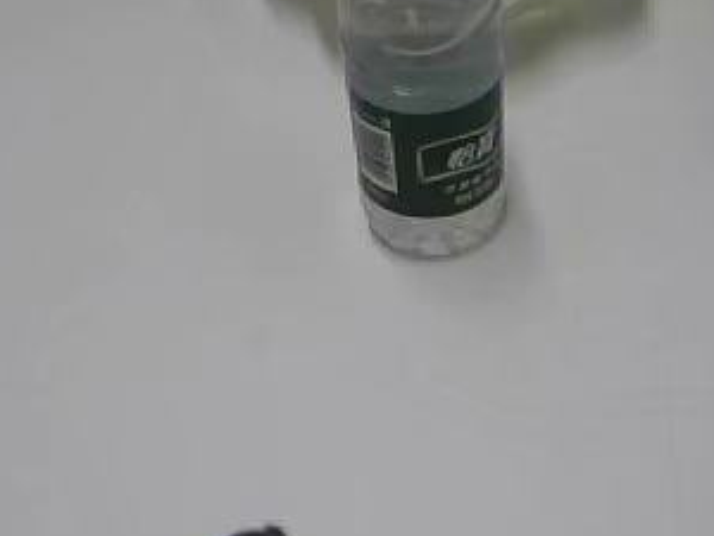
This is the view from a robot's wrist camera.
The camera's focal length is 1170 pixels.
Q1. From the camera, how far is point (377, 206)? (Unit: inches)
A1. 18.3 inches.

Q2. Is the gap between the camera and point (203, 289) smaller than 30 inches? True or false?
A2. True.

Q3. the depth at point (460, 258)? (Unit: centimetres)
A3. 47.4 centimetres.

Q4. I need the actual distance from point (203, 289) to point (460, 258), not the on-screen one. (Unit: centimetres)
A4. 10.3 centimetres.

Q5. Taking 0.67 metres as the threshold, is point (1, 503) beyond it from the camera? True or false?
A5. False.

